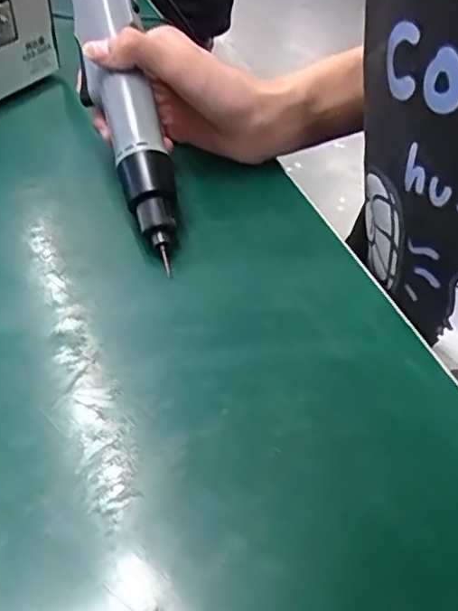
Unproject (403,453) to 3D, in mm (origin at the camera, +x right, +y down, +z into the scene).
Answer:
(79, 67, 272)

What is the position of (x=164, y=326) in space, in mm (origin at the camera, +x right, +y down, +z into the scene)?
(-35, 12, 324)

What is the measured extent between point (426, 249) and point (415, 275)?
0.056 ft

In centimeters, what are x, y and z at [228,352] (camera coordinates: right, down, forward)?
(0.0, 2.4, 31.4)

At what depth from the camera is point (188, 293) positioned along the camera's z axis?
348 millimetres

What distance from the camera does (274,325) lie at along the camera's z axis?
1.079 feet

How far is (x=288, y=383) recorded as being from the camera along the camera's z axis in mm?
297

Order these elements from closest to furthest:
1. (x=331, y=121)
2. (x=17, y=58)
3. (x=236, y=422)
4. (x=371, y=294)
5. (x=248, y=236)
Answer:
(x=236, y=422), (x=371, y=294), (x=248, y=236), (x=331, y=121), (x=17, y=58)

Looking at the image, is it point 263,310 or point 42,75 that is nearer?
point 263,310

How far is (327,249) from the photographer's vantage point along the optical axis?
37.3 centimetres

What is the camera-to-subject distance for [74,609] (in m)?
0.218

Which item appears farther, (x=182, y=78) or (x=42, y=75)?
(x=42, y=75)

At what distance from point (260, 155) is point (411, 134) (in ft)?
0.534

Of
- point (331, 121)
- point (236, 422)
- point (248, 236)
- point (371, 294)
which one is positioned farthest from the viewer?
point (331, 121)

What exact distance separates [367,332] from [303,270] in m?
0.058

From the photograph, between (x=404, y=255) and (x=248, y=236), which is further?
(x=248, y=236)

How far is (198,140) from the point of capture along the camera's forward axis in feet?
1.538

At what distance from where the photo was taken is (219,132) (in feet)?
1.369

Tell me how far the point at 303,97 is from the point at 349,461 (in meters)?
0.261

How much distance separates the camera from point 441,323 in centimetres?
31.1

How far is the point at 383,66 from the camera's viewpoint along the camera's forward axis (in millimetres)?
309

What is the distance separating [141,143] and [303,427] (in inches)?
7.82

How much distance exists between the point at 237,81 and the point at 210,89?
2.0 cm
